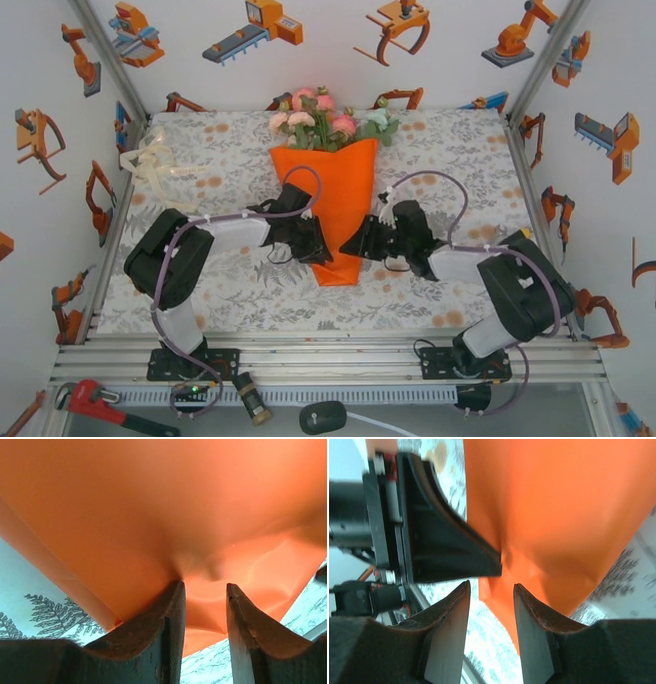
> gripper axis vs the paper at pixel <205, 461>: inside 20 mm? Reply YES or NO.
NO
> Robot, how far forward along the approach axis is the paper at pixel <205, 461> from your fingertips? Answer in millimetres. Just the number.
18
